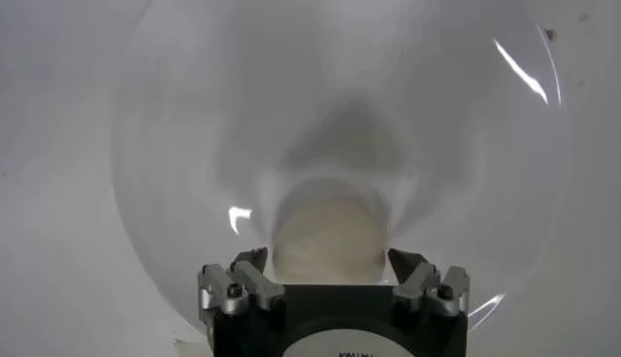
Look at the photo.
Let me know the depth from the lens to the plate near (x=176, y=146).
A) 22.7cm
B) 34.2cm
A)
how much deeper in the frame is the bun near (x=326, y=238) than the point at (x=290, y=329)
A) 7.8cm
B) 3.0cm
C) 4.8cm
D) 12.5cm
D)
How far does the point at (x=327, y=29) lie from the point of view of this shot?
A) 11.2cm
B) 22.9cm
B)
